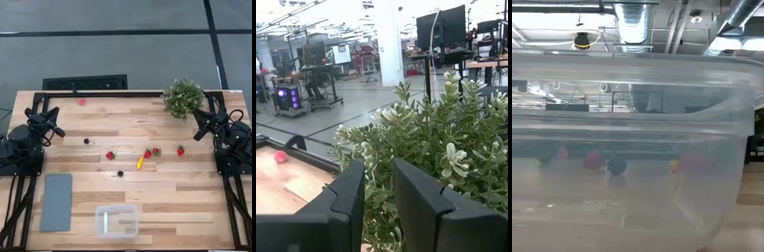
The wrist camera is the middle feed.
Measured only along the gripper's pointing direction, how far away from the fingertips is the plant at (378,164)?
around 0.044 m
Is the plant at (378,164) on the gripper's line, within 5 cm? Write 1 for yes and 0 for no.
1
